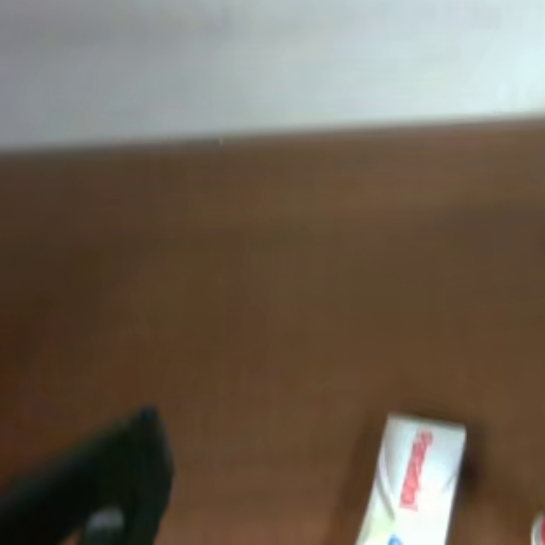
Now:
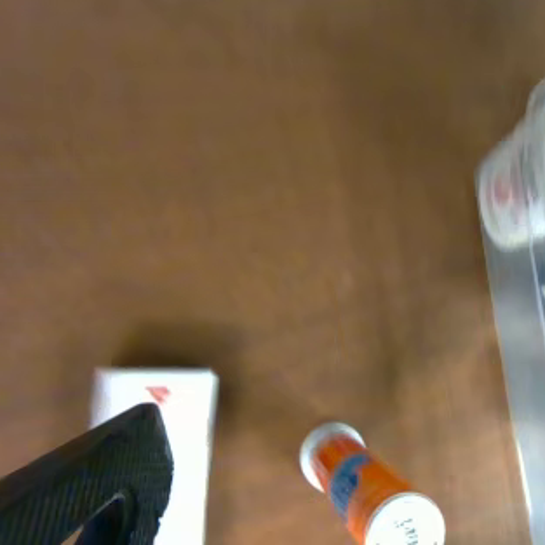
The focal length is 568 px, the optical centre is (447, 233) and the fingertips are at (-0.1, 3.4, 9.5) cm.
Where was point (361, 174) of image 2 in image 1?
out of view
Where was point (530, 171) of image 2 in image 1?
out of view
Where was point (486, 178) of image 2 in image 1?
out of view
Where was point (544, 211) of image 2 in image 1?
out of view
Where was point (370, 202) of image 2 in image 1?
out of view
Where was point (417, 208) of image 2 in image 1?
out of view
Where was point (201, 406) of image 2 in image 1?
[454, 452]
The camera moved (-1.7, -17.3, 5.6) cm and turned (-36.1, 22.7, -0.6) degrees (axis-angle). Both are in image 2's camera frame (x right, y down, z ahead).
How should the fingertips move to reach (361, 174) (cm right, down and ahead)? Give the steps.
Same point in image 1: out of view, so can't triangulate
Depth by eye ≈ 34.9 cm
Right of the camera = (x − centre x) × depth / focal length = (361 − 447) × 34.9 / 568 = -5.3 cm
Down from the camera = (y − centre y) × depth / focal length = (174 − 233) × 34.9 / 568 = -3.6 cm
From the fingertips = (right, down, depth) − fingertips = (-5.3, -3.6, 34.9) − (-0.1, 3.4, 9.5) = (-5.2, -7.0, 25.4) cm
Between the fingers? no
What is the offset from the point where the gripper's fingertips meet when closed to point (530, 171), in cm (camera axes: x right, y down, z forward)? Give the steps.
Same point in image 1: out of view, so can't triangulate
Depth by eye ≈ 30.2 cm
Right of the camera = (x − centre x) × depth / focal length = (530 − 447) × 30.2 / 568 = 4.4 cm
Down from the camera = (y − centre y) × depth / focal length = (171 − 233) × 30.2 / 568 = -3.3 cm
From the fingertips = (right, down, depth) − fingertips = (4.4, -3.3, 30.2) − (-0.1, 3.4, 9.5) = (4.5, -6.7, 20.7) cm
Between the fingers? no
